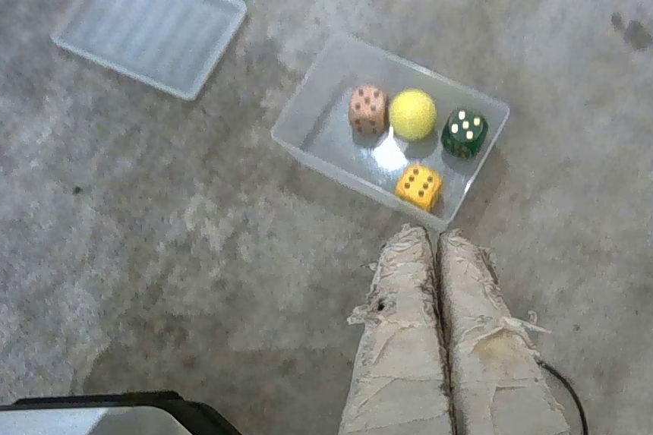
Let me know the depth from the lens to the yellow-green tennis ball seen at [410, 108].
64.6cm
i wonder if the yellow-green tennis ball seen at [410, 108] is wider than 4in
no
